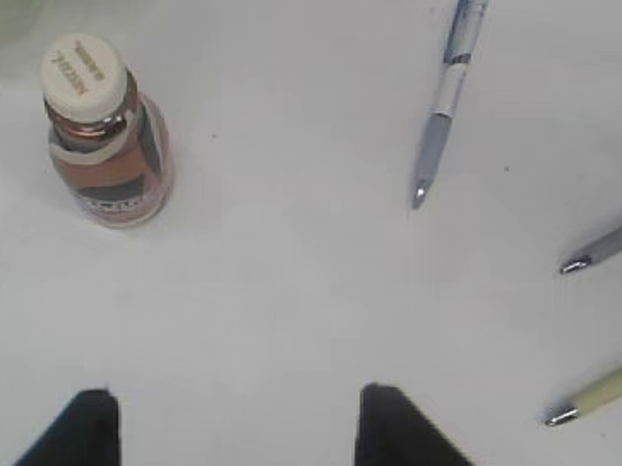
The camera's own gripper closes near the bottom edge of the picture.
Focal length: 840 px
Seen from the wrist camera, the grey pen seen at [473, 2] sits off the gripper axis vertically, at 1.8 centimetres up.
The approach depth from the fingertips to the bottle seen at [108, 134] is about 23.1 centimetres.
To line up with the grey pen seen at [473, 2], the gripper must shift right.
Along where the gripper points, the separation between its tips and the grey pen seen at [473, 2] is 40.3 centimetres.
Measured left/right from the fingertips, the bottle seen at [108, 134] sits 5.0 centimetres left.
